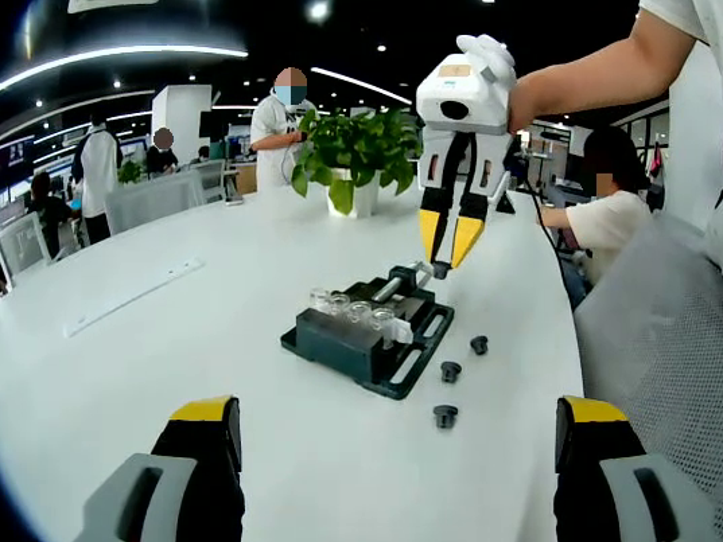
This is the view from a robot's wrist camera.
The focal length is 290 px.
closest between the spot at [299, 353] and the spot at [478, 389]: spot at [478, 389]
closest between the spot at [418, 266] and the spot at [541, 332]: spot at [541, 332]
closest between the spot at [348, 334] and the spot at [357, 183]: spot at [348, 334]
